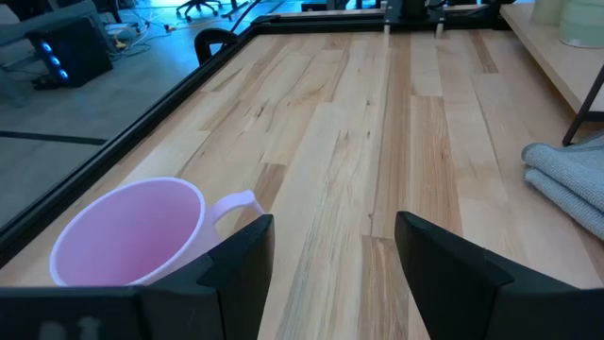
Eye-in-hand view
Quick sanity check: is the mug at column 143, row 230 closer than 0.09 m to the end effector tips?
=> no
